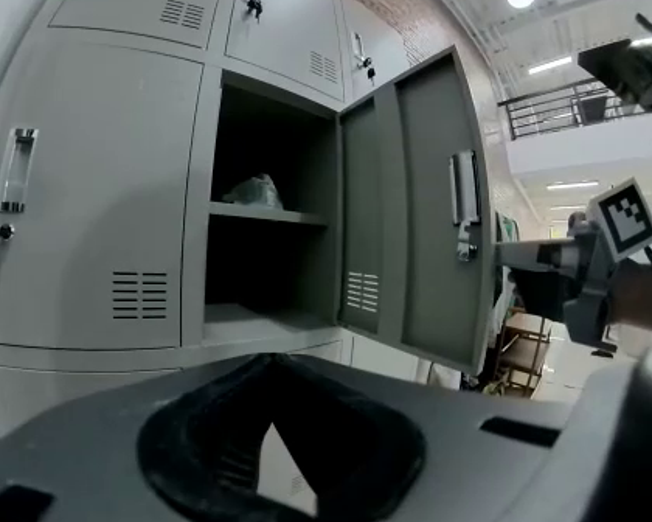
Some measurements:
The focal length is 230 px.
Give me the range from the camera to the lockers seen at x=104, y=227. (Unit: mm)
Looks like 193 millimetres.
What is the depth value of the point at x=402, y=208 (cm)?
Somewhere near 35.0 centimetres.
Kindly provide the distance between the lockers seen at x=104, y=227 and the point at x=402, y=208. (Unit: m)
I get 0.402 metres.
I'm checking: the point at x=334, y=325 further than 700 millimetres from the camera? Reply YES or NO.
NO.
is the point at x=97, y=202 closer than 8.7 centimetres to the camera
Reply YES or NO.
NO.
